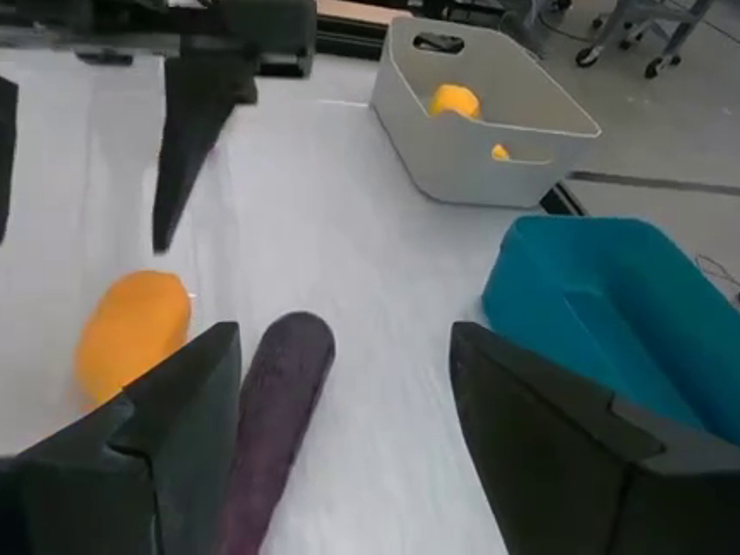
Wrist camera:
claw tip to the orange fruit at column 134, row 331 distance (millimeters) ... 172
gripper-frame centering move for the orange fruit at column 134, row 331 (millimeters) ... left 85, down 71
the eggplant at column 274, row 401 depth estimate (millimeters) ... 262
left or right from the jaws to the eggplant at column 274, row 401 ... left
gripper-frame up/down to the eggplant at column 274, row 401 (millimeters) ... down 105
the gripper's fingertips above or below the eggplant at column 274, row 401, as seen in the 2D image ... above
